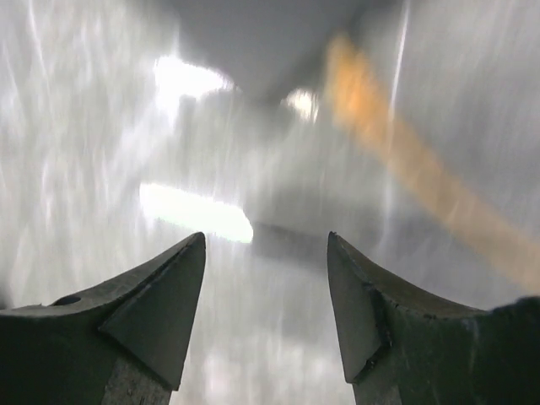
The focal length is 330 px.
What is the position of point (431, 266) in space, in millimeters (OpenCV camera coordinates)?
(77, 32, 164)

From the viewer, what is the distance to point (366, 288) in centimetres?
8.5

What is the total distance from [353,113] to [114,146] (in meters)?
0.13

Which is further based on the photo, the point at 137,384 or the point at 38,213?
the point at 38,213

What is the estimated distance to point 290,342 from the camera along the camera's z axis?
19.2cm

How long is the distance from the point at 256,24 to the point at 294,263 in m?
0.12

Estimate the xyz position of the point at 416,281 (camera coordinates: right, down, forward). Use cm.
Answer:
(7.1, 4.1, 16.7)

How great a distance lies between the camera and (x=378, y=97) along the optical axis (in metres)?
0.15

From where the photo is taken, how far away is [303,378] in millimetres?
195

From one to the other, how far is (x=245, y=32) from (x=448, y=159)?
0.11 m

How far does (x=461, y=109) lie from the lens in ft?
0.48

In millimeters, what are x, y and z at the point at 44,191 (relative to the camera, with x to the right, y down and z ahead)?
(-146, -6, 206)

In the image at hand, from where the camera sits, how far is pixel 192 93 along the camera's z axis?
0.17 meters

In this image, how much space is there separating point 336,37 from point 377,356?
133 mm

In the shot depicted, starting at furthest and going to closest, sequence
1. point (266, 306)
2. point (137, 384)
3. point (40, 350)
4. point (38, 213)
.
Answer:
point (38, 213), point (266, 306), point (137, 384), point (40, 350)

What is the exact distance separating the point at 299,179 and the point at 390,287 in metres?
0.09

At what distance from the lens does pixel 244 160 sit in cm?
17.3

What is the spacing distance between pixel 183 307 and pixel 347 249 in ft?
0.20

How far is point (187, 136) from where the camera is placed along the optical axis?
0.18 m

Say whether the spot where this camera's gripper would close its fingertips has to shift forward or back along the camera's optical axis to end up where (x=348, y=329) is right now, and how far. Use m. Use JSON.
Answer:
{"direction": "back", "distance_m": 0.046}

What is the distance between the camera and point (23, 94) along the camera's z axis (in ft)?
0.63

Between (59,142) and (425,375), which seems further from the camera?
(59,142)

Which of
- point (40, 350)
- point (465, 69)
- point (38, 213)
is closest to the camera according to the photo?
point (40, 350)

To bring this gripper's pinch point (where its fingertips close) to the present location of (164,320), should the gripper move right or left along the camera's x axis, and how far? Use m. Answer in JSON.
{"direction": "left", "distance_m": 0.027}

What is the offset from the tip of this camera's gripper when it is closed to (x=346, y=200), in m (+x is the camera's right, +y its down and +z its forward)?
(0.040, -0.019, 0.017)

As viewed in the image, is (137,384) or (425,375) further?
(137,384)

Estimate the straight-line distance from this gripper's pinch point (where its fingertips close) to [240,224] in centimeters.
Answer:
3.6
